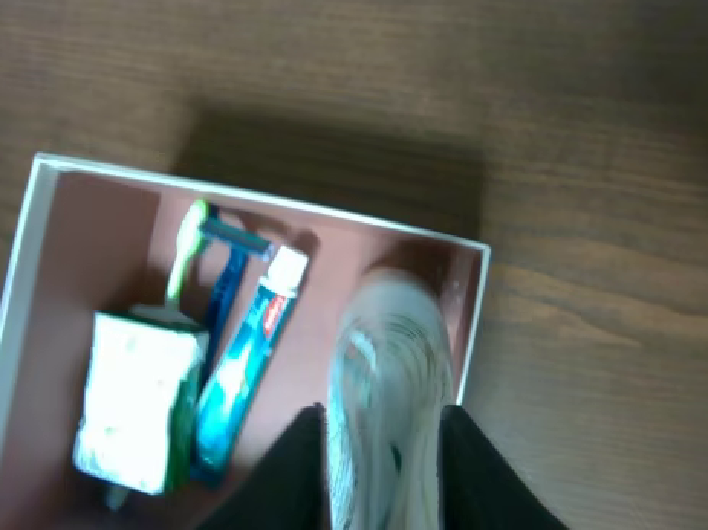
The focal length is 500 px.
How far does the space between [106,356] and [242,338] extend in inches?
2.65

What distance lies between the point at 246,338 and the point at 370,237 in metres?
0.085

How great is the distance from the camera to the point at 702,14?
0.246 m

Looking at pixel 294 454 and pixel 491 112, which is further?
pixel 491 112

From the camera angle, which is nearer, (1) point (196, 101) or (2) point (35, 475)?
(2) point (35, 475)

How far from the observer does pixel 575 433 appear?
0.831 feet

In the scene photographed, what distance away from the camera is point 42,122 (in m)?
0.316

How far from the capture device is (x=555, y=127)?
259 mm

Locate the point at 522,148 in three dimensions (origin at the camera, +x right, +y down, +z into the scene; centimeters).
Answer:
(9.1, -6.3, 26.2)

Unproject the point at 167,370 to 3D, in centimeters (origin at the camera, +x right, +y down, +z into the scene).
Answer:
(-9.3, 5.3, 25.2)

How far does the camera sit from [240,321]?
275mm

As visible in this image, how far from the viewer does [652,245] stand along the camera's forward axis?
0.248 meters

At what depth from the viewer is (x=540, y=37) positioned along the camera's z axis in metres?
0.261

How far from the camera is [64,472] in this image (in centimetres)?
26.3

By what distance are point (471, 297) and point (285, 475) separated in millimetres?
133

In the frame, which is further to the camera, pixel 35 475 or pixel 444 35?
pixel 444 35
